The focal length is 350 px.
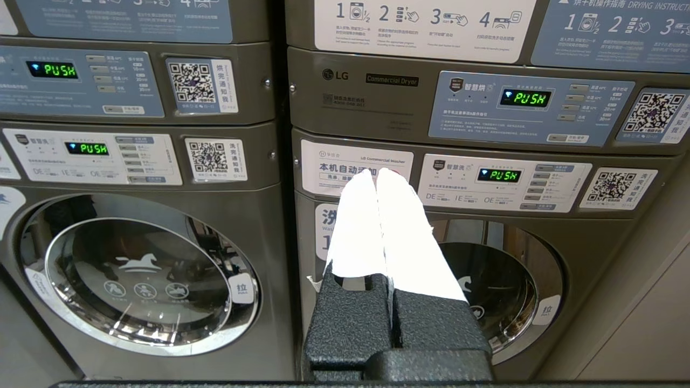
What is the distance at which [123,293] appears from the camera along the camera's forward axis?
2.838ft

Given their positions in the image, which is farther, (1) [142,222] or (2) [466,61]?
(1) [142,222]

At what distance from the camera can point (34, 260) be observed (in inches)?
31.25

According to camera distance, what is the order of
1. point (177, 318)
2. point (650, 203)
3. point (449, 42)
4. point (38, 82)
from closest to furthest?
point (449, 42)
point (38, 82)
point (650, 203)
point (177, 318)

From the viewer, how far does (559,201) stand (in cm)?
63.4

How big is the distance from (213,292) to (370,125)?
585 millimetres

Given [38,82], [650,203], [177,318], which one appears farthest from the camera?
[177,318]

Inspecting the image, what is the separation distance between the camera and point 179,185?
66.8 cm

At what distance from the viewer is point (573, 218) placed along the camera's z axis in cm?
66.2

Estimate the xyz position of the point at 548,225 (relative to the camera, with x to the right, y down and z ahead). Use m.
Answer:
(0.384, 0.056, 0.671)

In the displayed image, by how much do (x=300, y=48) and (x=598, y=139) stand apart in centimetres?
49.0

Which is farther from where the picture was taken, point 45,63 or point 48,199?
point 48,199

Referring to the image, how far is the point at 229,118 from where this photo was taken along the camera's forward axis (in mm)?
596

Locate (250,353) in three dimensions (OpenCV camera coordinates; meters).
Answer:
(-0.276, 0.449, 1.008)

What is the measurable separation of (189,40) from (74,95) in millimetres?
217

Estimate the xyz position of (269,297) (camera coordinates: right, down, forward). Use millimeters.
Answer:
(-192, 253, 881)

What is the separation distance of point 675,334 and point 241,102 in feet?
3.47

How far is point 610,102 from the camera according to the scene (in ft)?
1.72

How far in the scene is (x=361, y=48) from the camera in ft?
1.64

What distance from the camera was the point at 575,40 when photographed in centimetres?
47.2

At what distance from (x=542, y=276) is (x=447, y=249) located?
23.8 centimetres

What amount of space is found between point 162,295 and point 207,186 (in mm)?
375

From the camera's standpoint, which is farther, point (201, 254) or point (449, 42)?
point (201, 254)
